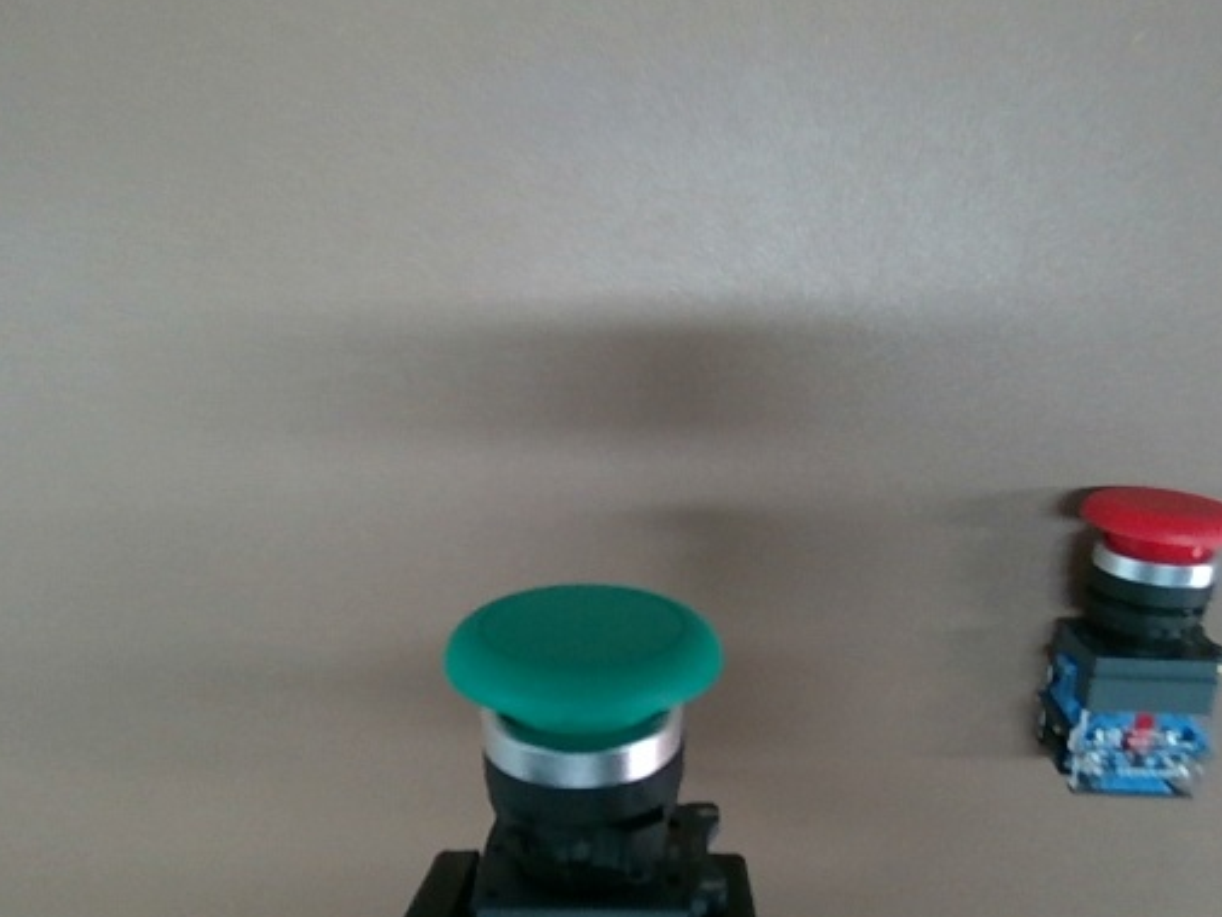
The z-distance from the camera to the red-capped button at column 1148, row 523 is 226 mm.
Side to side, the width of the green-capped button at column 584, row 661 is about 38 mm.
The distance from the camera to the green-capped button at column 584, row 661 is 129 mm.
